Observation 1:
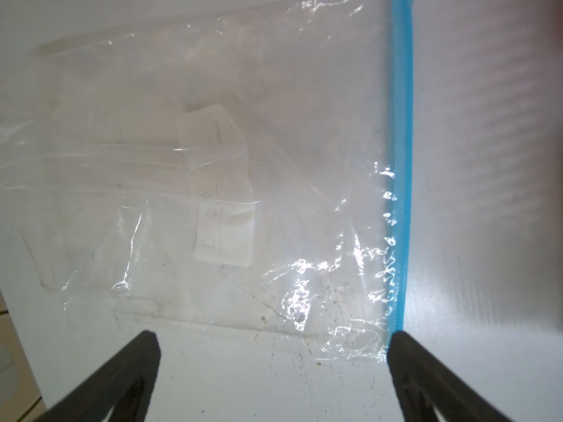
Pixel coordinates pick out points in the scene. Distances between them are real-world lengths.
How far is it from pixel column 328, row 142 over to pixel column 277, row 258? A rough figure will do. Around 10 centimeters
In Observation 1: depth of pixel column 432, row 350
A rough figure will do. Around 20 centimeters
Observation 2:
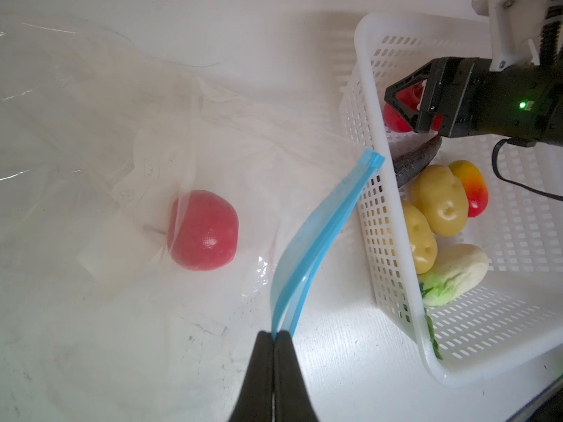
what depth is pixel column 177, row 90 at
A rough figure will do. Around 28 centimeters
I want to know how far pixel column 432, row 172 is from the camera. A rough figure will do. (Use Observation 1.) Around 18 centimeters
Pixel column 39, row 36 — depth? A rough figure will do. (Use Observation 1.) Around 21 centimeters
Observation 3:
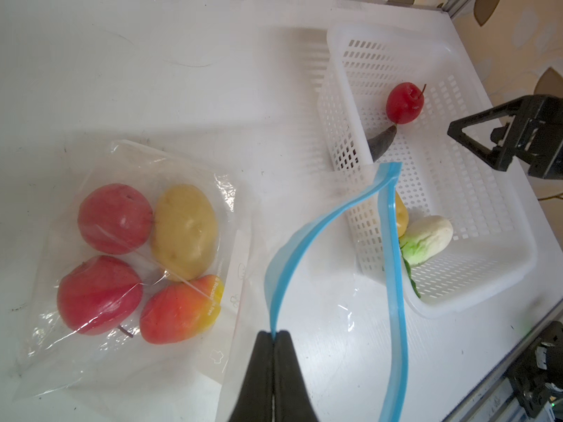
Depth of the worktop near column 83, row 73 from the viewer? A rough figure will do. Around 27 centimeters
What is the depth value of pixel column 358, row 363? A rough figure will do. Around 31 centimeters
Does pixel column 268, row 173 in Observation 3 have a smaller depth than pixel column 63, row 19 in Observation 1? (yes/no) No
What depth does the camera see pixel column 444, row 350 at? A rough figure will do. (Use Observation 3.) Around 37 centimeters
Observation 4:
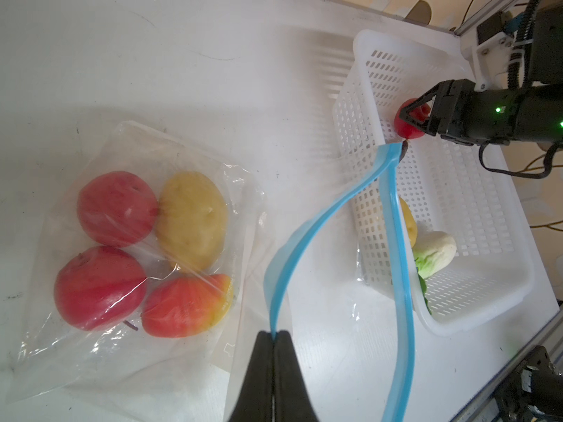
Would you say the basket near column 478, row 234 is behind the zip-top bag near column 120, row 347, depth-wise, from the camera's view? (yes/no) Yes
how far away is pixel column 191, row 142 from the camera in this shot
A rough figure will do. Around 28 centimeters
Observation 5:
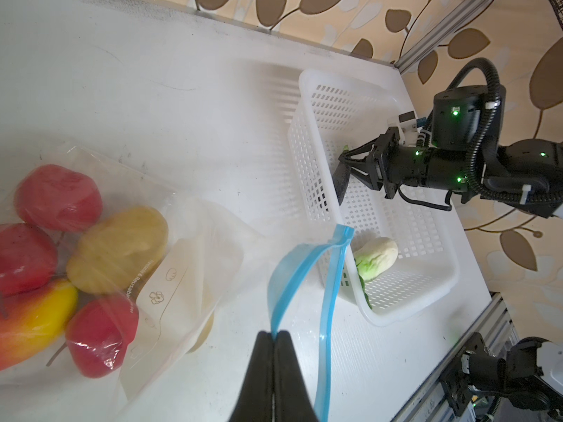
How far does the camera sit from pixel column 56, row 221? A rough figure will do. Around 20 centimeters
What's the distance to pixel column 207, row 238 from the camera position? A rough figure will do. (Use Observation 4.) Around 22 centimeters
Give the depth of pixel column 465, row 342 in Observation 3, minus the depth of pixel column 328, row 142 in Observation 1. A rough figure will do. 20 centimeters
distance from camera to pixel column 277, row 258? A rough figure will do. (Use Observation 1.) Around 21 centimeters
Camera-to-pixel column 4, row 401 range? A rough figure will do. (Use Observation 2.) Around 20 centimeters
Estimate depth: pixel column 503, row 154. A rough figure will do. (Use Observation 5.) Around 30 centimeters
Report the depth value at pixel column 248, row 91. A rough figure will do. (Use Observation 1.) Around 19 centimeters
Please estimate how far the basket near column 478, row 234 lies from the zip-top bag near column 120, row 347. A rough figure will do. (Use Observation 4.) Around 51 centimeters
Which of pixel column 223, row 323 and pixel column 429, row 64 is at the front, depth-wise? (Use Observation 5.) Pixel column 223, row 323
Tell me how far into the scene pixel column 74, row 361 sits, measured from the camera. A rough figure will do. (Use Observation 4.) Around 20 centimeters
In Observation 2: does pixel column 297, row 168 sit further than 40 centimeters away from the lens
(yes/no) No
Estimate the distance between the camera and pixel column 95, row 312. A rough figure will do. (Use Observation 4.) Around 17 centimeters
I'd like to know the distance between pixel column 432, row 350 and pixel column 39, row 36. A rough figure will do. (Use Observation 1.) Around 44 centimeters
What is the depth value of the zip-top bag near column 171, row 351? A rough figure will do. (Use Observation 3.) Around 24 centimeters
